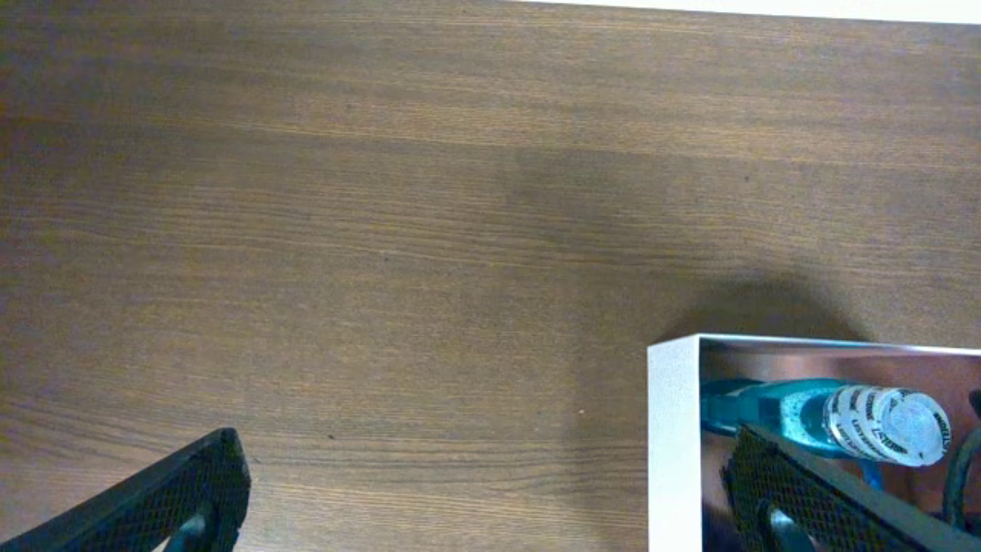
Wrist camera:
1. The bottle seen at x=849, y=420: how far in front of the fingers, along the direction the hand points? I need it in metres. No need to be exact.
0.10
2. What lateral offset separates the bottle seen at x=849, y=420 from the gripper's fingertips? I need it in metres. No need to be exact. Use signs: + is right.
0.16
